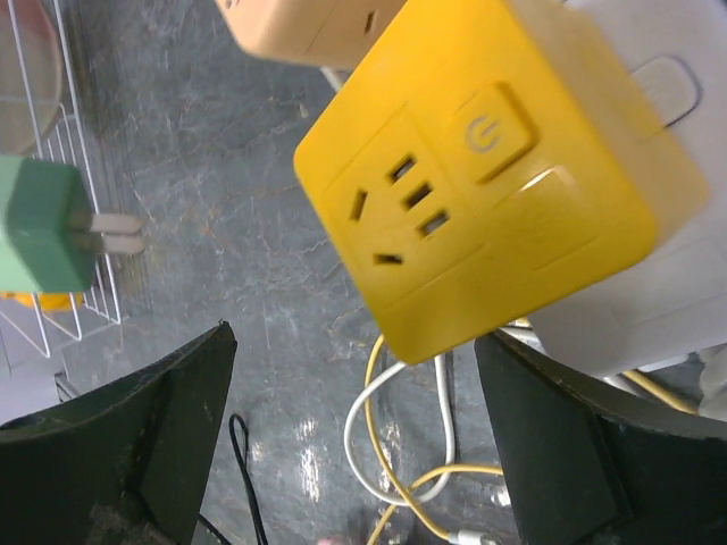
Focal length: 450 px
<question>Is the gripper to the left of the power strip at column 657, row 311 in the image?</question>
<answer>Yes.</answer>
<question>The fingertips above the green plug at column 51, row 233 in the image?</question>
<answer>No.</answer>
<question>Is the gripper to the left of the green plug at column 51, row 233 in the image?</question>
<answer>No.</answer>
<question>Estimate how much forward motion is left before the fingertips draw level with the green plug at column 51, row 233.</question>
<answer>0.3 in.</answer>
